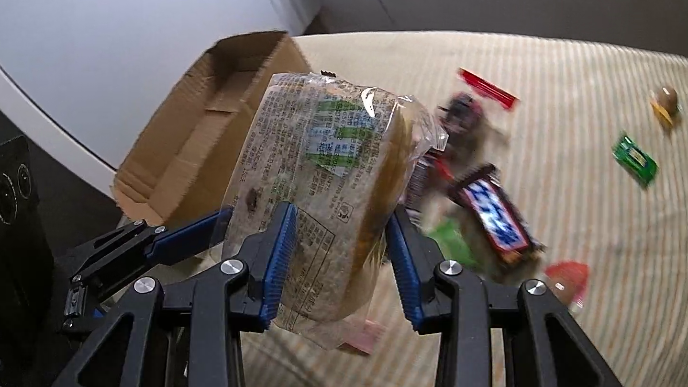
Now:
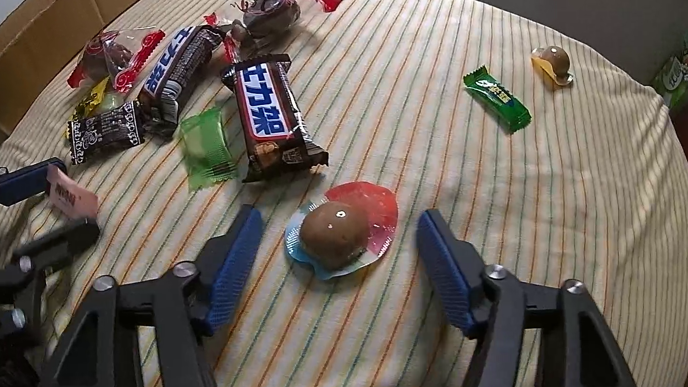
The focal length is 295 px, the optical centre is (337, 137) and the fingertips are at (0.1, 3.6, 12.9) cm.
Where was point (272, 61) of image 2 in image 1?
[486, 175]
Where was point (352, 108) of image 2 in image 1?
[549, 198]
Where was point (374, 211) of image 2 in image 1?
[577, 279]
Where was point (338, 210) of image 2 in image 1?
[557, 283]
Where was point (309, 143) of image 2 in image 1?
[535, 244]
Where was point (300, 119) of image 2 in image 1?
[526, 225]
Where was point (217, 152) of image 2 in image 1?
[466, 259]
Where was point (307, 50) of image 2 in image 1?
[500, 149]
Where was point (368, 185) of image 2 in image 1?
[571, 262]
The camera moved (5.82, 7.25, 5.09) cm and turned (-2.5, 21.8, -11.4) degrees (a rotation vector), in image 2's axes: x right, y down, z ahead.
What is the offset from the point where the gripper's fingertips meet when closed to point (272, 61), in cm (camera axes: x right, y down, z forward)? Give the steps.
Same point in image 1: (486, 175)
Lens distortion: too large to triangulate
Depth by eye ≈ 15.4 cm
Right of the camera ≈ -3.5 cm
Down from the camera ≈ -4.1 cm
From the fingertips = (right, down, depth) - fingertips = (-3.5, -4.1, 15.4) - (0.1, 3.6, 12.9) = (-3.6, -7.7, 2.5) cm
Would the fingertips close on that exact spot? no
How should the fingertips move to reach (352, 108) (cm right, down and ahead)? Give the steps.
Same point in image 1: (549, 198)
Lens distortion: too large to triangulate
Depth by eye ≈ 15.8 cm
Right of the camera = (x - centre x) × depth / focal length = (352 - 337) × 15.8 / 295 = 0.8 cm
Down from the camera = (y - centre y) × depth / focal length = (108 - 137) × 15.8 / 295 = -1.6 cm
From the fingertips = (right, down, depth) - fingertips = (0.8, -1.6, 15.8) - (0.1, 3.6, 12.9) = (0.7, -5.2, 2.9) cm
Would the fingertips close on that exact spot? no
